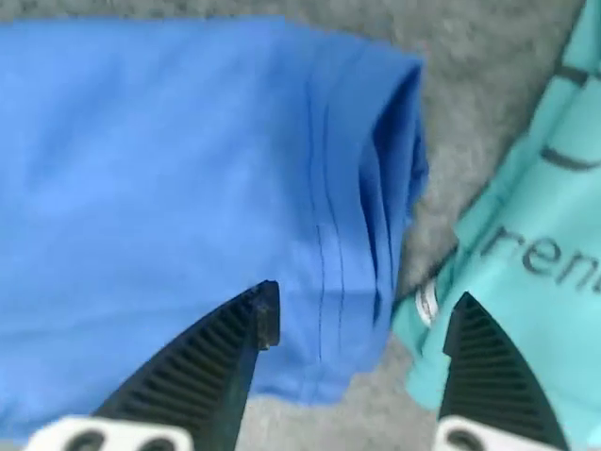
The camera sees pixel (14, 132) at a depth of 15 cm.
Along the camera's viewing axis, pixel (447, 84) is 14 cm out.
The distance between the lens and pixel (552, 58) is 13 cm.
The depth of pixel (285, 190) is 16 cm.
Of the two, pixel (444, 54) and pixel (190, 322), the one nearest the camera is pixel (444, 54).
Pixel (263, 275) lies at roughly 17 cm from the camera.
